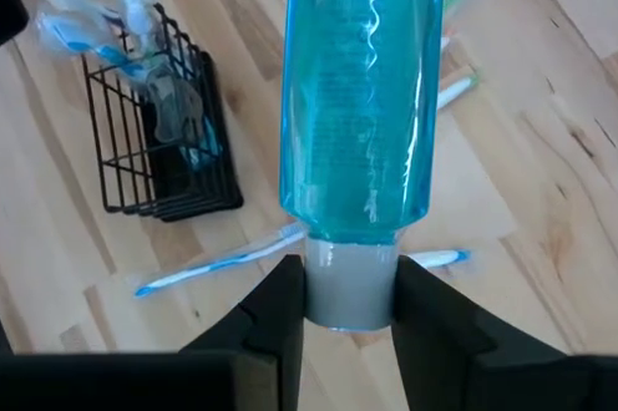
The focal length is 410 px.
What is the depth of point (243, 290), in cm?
38.0
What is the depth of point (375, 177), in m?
0.09
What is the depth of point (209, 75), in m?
0.39
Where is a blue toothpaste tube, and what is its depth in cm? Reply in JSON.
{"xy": [364, 96], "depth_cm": 8.7}
